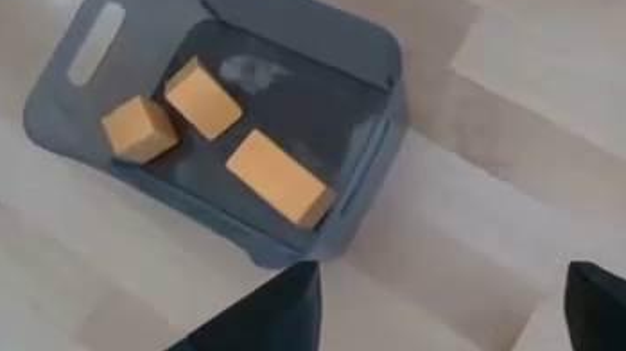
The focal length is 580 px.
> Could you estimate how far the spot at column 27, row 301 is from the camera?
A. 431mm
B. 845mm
A
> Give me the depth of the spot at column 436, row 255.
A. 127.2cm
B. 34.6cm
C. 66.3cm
B
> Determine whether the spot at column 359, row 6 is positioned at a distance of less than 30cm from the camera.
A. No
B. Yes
A
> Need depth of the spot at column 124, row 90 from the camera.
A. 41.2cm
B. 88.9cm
A
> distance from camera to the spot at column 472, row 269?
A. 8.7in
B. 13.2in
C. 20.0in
B
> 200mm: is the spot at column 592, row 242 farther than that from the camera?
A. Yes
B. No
A
